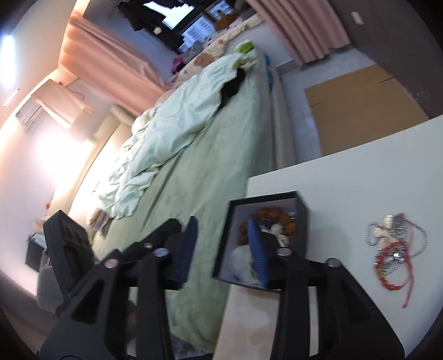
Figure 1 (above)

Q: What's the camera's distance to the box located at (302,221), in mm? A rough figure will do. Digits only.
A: 178
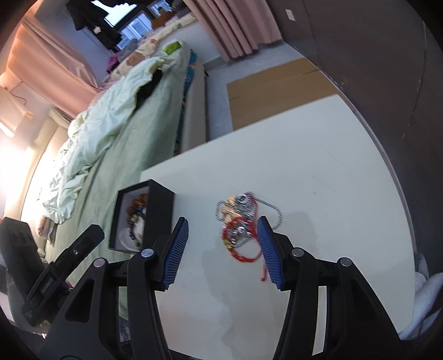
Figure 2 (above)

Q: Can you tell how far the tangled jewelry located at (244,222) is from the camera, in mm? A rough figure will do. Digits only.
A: 212
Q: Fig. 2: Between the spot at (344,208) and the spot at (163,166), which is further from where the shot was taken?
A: spot at (163,166)
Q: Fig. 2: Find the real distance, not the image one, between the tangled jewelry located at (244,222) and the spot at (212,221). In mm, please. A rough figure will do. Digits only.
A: 48
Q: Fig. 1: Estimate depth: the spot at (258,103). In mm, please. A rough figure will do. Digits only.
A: 544
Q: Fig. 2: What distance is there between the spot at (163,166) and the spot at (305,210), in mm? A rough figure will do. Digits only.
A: 282
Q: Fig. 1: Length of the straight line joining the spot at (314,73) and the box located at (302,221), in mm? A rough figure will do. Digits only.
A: 1433
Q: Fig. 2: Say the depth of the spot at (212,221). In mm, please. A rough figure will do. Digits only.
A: 236
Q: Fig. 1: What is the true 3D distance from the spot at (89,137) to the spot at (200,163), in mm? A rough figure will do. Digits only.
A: 2093
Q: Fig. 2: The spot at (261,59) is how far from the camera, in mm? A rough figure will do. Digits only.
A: 1168
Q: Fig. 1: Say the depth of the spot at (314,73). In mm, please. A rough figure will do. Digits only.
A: 1056
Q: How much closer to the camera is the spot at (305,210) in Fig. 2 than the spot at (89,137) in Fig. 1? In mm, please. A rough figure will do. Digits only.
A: 1498
